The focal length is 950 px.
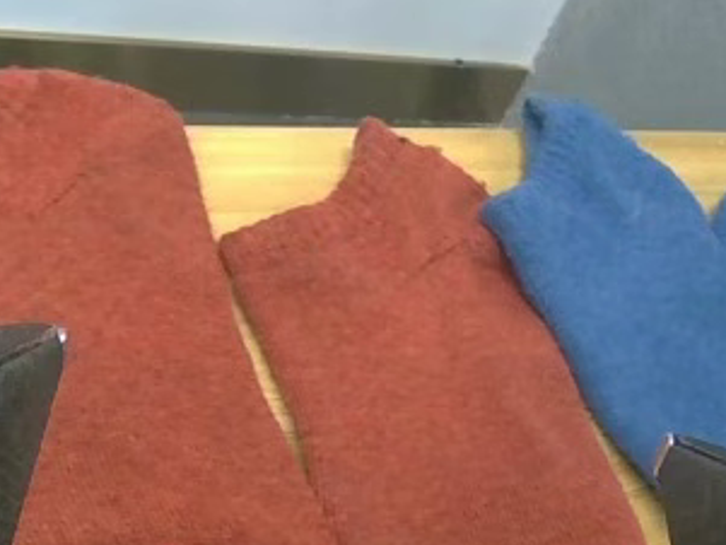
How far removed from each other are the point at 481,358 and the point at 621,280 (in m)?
0.05

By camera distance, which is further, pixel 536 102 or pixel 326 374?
pixel 536 102

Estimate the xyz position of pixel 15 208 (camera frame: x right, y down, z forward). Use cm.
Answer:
(-8.7, -1.6, 23.4)

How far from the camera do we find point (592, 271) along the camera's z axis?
0.824 feet

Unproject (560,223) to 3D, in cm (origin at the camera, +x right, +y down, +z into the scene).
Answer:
(5.3, -1.2, 26.0)

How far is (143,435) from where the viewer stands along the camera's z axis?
0.20m

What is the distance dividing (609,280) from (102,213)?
5.17 inches

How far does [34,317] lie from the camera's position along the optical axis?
0.21 m

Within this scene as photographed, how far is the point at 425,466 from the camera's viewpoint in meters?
0.21

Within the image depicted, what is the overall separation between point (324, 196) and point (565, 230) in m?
0.07

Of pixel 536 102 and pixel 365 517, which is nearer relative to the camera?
pixel 365 517

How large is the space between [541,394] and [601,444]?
2.1 cm

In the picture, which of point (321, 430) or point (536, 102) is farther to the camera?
point (536, 102)

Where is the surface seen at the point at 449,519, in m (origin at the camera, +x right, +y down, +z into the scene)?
(0.018, 0.053, 0.197)

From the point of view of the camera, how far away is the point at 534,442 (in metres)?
0.22

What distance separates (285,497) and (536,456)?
0.192ft

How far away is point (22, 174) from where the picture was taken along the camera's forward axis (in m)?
0.24

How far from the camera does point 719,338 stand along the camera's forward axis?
0.795 feet

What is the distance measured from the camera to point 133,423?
0.20m

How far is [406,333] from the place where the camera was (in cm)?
23.3

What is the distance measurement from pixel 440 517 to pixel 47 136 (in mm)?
142
